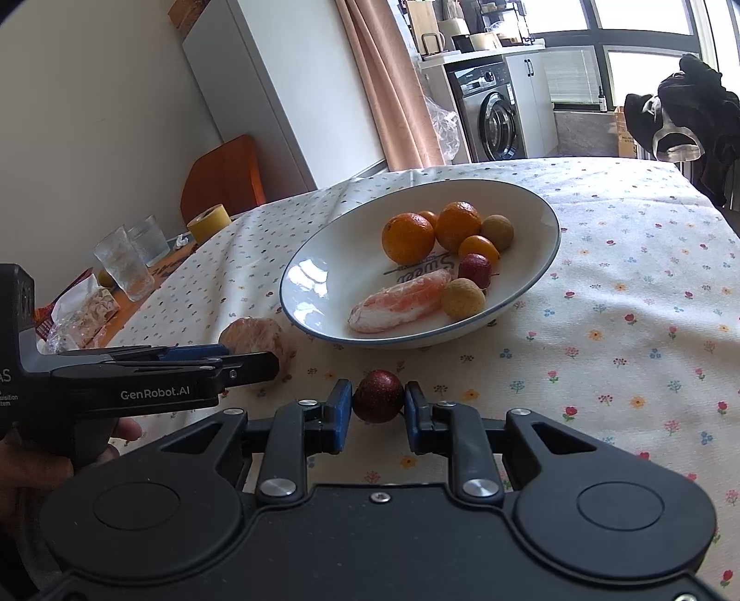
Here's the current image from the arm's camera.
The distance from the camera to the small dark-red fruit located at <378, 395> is 5.1 inches.
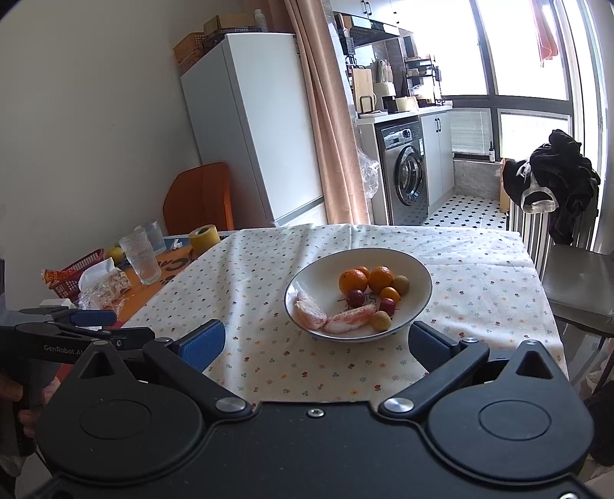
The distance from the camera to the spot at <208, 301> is 19.6 inches.
